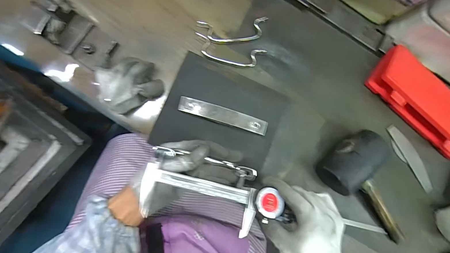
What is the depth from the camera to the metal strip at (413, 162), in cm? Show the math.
Opposite edges: (386, 128), (433, 188)
Actual size across the line of sight ≈ 15.9 cm
Size in the image = √((433 − 386)² + (188 − 128)²) = 76 px
Focal length ≈ 230 px
Distance = focal length × actual size / size in the image = 230 × 15.9 / 76 = 48.1 cm
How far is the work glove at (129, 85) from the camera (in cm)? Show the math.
Opposite edges: (98, 95), (156, 71)
Actual size across the line of sight ≈ 10.0 cm
Size in the image = √((156 − 98)² + (95 − 71)²) = 63 px
Distance = focal length × actual size / size in the image = 230 × 10.0 / 63 = 36.5 cm
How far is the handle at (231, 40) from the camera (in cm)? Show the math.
Opposite edges: (195, 33), (261, 29)
Actual size across the line of sight ≈ 12.0 cm
Size in the image = √((261 − 195)² + (33 − 29)²) = 66 px
Distance = focal length × actual size / size in the image = 230 × 12.0 / 66 = 41.8 cm
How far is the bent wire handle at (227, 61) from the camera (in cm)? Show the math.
Opposite edges: (195, 34), (267, 52)
Actual size across the line of sight ≈ 13.3 cm
Size in the image = √((267 − 195)² + (52 − 34)²) = 74 px
Distance = focal length × actual size / size in the image = 230 × 13.3 / 74 = 41.3 cm
